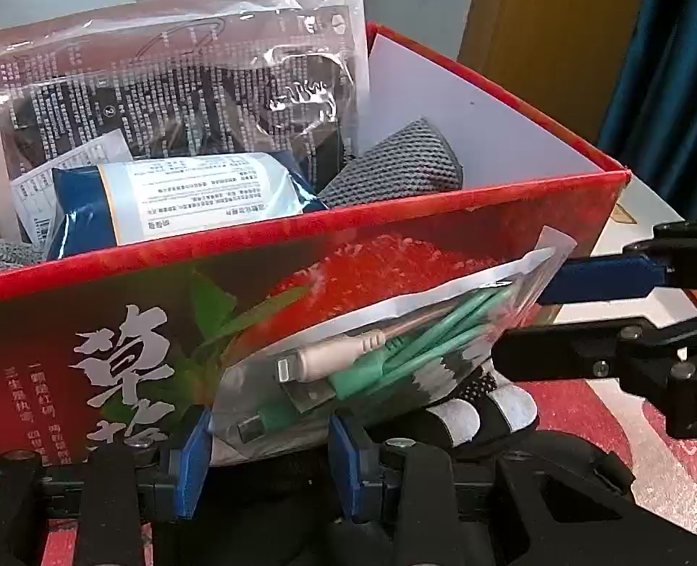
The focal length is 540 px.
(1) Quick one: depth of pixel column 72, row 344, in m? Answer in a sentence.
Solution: Pixel column 72, row 344 appears at a camera distance of 0.126m.
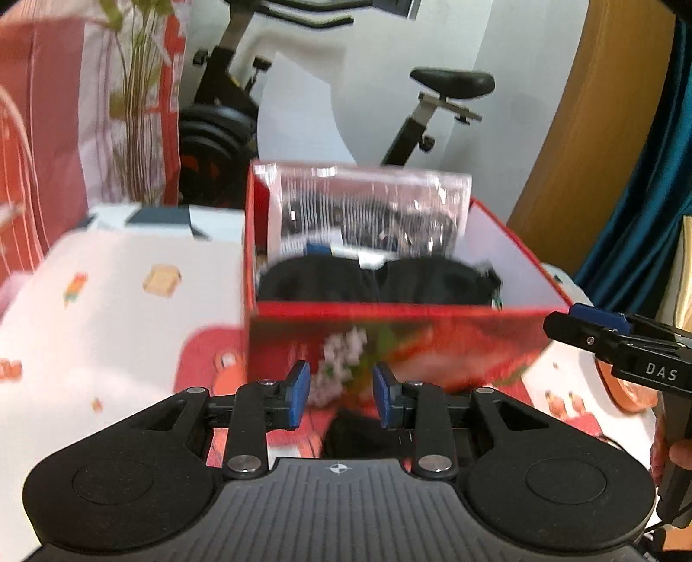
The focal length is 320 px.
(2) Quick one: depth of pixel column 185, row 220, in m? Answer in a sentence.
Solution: Pixel column 185, row 220 appears at a camera distance of 0.444m.
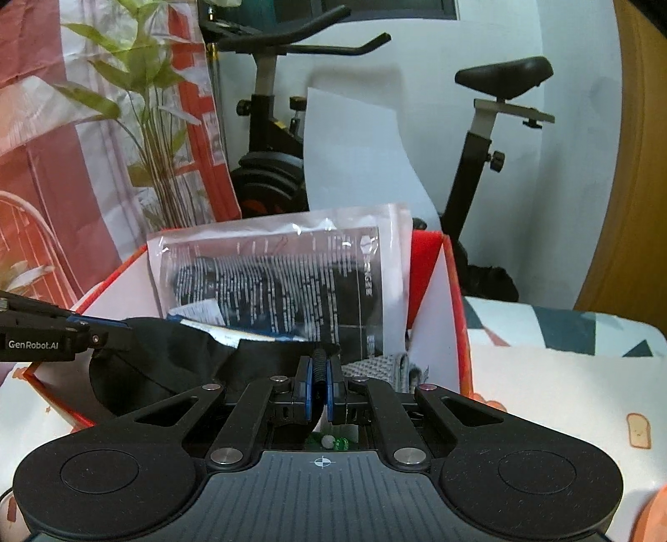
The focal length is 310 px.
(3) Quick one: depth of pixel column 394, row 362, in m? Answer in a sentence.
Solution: Pixel column 394, row 362 appears at a camera distance of 0.192m.
